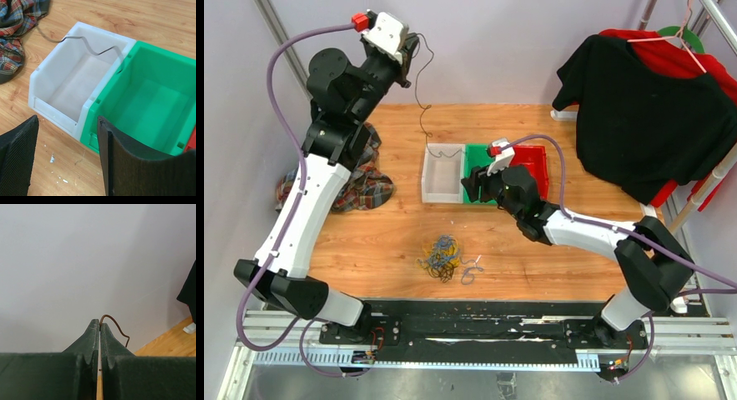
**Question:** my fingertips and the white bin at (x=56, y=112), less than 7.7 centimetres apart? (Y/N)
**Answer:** N.

